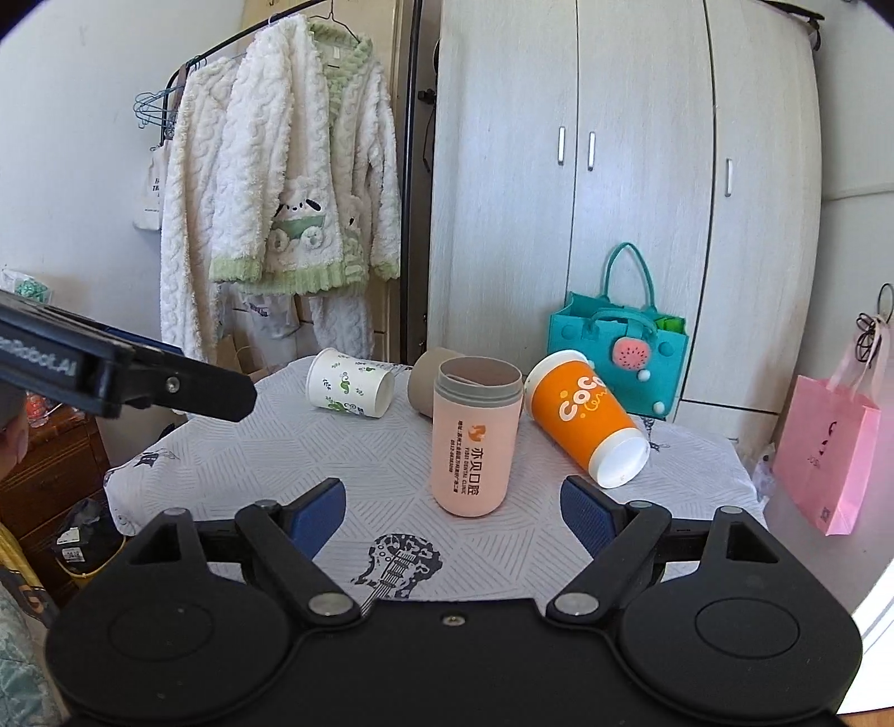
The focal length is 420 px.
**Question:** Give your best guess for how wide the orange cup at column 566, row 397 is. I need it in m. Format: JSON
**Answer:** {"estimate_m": 0.070}

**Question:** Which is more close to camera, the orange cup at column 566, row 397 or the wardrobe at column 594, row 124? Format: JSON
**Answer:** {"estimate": "orange cup"}

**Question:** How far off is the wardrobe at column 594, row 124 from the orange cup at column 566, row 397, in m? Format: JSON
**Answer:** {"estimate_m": 0.800}

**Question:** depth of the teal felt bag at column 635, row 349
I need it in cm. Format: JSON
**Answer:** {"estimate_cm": 78.1}

